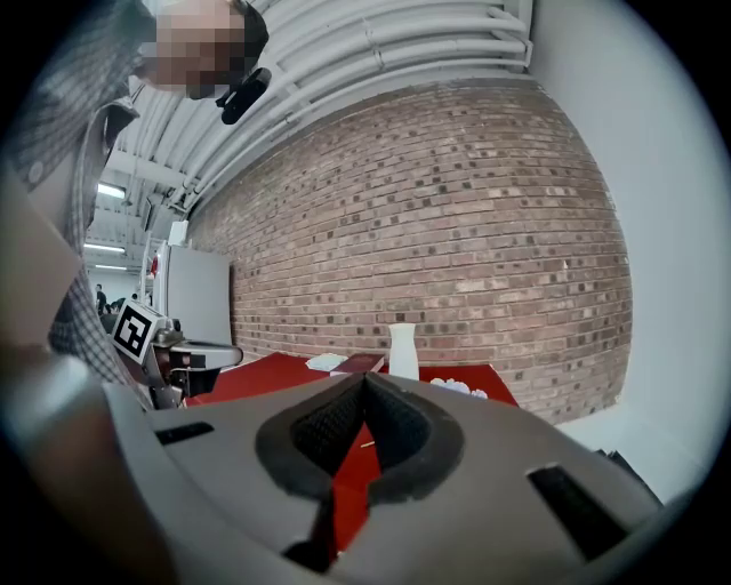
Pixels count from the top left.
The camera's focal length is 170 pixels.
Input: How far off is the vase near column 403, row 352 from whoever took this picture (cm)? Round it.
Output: Approximately 48cm.
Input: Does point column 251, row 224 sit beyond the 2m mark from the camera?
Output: No.
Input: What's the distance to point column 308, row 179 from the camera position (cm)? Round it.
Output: Approximately 101cm.
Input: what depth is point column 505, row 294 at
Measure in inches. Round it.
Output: Approximately 24in.
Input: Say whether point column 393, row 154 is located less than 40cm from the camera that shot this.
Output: No.
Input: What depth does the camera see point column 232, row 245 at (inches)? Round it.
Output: Approximately 53in.
